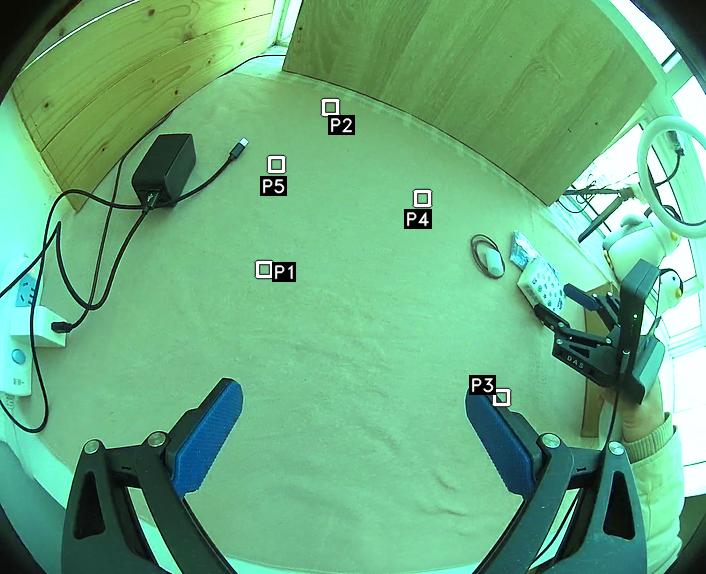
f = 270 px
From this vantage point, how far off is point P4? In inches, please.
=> About 11.8 inches.
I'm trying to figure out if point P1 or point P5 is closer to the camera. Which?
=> Should be point P1.
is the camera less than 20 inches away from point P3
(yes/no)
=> Yes
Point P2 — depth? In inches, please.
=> That's 12.4 inches.
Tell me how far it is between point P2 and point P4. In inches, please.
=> Straight line: 7.5 inches.
